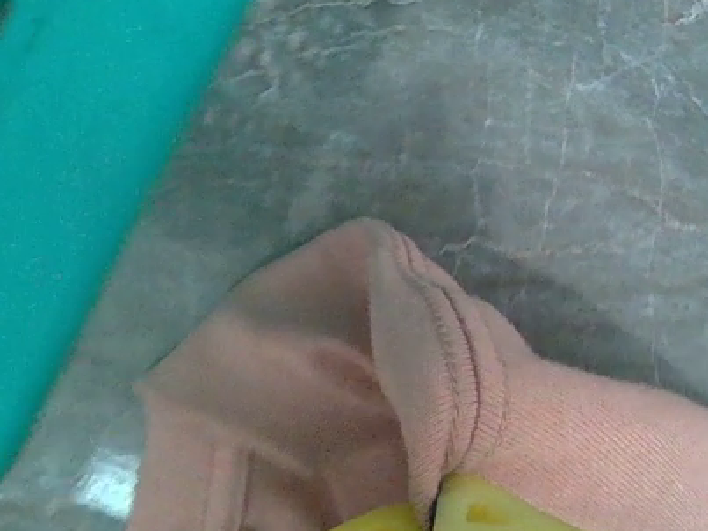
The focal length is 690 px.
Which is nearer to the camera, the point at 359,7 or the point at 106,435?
the point at 359,7

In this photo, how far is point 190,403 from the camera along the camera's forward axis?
16.6 centimetres

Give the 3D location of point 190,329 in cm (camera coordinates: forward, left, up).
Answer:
(16.9, 3.8, -1.5)

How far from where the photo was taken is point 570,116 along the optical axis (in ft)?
0.513

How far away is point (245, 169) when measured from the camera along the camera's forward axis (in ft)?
0.531

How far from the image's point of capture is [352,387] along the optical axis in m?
0.149

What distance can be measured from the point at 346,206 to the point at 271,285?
0.025 m

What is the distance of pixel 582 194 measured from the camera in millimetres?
159

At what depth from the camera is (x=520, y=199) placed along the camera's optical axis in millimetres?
160

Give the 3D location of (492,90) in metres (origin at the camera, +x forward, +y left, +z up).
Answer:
(0.156, -0.032, 0.040)

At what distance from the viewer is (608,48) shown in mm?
153

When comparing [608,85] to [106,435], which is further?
[106,435]

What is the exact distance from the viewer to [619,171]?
0.519 ft

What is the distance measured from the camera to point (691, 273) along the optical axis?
0.162 meters

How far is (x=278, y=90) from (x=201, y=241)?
0.039m

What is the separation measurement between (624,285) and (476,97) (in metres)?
0.058

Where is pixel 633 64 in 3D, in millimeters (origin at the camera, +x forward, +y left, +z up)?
(154, -65, 46)

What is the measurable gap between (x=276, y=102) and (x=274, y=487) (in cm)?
8.7

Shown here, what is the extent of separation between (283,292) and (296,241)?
0.013 m
